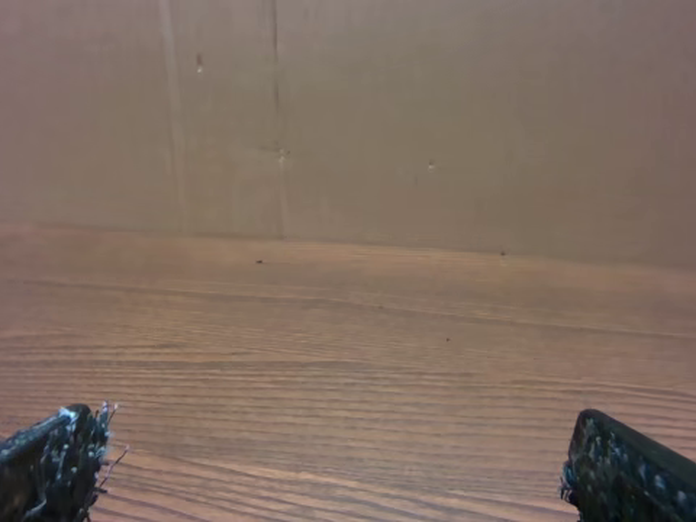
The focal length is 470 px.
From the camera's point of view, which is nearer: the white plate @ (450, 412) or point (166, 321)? This photo doesn't show any white plate.
Locate a brown cardboard wall with one point. (466, 118)
